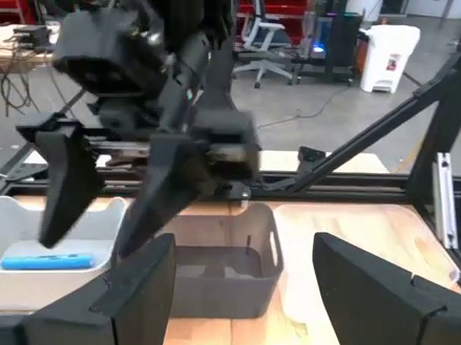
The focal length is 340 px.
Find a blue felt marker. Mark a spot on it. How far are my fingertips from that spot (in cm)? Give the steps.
Where the fingertips would meet: at (248, 251), depth ≈ 11.0 cm
Blue felt marker: at (59, 261), depth ≈ 45.4 cm
Ahead = object depth - fingertip depth = 45.4 - 11.0 = 34.4 cm
Right of the fingertips ≈ -22.2 cm
Down from the fingertips ≈ 7.5 cm
Straight-line distance = √(ahead² + right² + down²) = √(34.4² + (-22.2)² + 7.5²) = 41.6 cm
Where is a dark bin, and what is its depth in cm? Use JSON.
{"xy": [229, 253], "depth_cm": 50.6}
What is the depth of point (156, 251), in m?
0.09
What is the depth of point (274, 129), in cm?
276.8
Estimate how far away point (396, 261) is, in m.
0.50
